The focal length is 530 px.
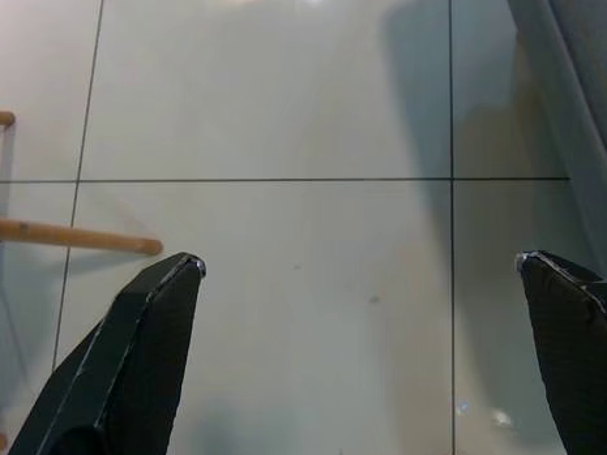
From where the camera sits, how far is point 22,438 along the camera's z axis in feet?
0.22

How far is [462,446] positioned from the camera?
65.6 centimetres

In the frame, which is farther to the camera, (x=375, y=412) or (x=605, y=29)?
(x=375, y=412)

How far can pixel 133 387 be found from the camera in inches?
3.06

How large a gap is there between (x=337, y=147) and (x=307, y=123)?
0.205 ft

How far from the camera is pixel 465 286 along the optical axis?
693 millimetres

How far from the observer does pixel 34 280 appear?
870 millimetres

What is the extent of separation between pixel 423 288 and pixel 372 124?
0.813ft

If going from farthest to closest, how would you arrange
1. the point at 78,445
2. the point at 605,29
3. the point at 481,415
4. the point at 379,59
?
the point at 379,59 > the point at 481,415 > the point at 605,29 > the point at 78,445

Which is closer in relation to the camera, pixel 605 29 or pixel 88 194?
pixel 605 29

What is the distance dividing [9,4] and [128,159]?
0.41m

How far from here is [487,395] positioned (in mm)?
659

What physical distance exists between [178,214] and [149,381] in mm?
757

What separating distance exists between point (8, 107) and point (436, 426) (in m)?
0.85

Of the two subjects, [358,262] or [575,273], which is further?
[358,262]

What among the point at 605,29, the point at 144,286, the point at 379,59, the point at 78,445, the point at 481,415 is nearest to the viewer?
the point at 78,445

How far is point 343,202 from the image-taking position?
0.76 metres

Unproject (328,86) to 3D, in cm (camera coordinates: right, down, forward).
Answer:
(3.8, -21.4, 80.6)

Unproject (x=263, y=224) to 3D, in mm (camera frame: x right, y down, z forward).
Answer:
(-58, -5, 785)

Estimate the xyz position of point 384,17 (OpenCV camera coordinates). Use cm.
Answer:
(12.5, -32.4, 81.4)

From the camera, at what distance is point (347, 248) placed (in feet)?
2.44

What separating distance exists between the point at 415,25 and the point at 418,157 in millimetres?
214

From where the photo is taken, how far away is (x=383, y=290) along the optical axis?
71.9 cm
